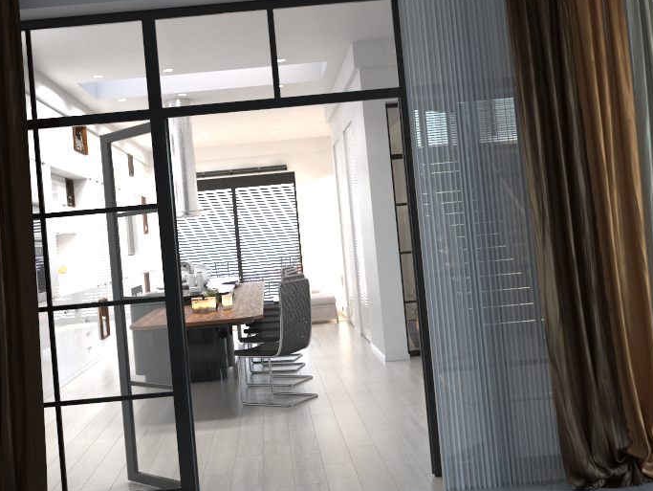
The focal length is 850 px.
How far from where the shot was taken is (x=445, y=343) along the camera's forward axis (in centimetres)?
447

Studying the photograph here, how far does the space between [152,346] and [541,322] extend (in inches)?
82.0

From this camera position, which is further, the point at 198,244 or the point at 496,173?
the point at 198,244

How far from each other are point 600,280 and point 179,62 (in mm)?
2527

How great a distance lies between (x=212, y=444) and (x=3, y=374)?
1.99 m

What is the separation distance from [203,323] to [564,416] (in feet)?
9.99

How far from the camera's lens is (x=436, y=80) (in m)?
4.49

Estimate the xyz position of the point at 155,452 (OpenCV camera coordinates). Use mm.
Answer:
(-941, 1135, 4643)

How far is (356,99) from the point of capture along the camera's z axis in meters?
4.69

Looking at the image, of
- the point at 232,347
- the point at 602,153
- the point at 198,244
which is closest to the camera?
the point at 602,153

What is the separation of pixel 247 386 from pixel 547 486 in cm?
409

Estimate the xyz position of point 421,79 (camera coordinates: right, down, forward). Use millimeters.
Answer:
(497, -872, 4483)

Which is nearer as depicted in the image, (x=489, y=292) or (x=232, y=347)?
(x=489, y=292)

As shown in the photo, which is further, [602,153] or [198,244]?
[198,244]

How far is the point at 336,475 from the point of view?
4.91 metres

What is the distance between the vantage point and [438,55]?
4.47 metres

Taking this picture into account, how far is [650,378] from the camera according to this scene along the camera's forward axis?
175 inches

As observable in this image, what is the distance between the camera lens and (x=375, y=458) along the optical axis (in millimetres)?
5195

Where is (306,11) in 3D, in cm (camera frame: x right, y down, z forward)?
(-11, -130, 468)

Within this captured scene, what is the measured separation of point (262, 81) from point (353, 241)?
21.9ft

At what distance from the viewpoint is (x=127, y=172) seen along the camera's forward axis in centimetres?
462

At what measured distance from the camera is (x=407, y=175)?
4.72 metres

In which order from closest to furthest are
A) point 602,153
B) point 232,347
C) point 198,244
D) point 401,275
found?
point 602,153
point 232,347
point 401,275
point 198,244
